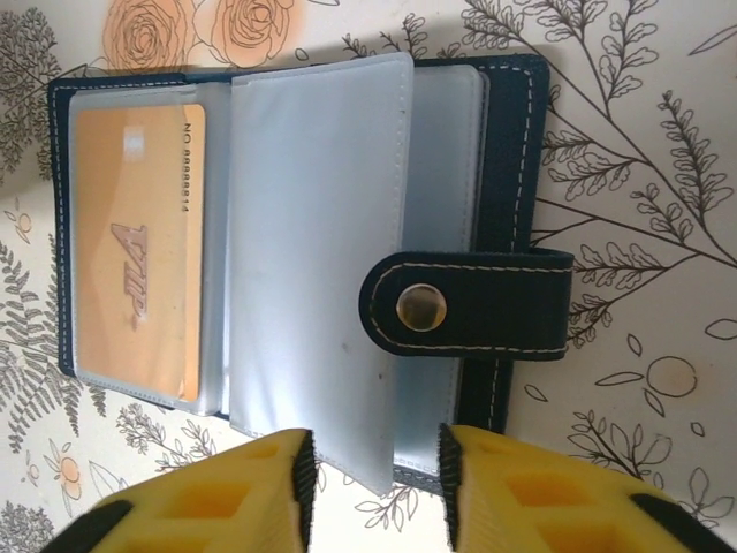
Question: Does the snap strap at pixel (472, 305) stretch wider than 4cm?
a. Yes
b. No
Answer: b

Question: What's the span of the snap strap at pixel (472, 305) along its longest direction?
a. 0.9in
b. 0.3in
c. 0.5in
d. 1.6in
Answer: d

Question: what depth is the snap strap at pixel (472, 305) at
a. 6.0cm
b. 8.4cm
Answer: b

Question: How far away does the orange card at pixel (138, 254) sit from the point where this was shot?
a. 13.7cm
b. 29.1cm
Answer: a

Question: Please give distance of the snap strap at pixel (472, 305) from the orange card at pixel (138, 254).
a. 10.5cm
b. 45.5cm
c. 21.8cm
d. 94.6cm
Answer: a

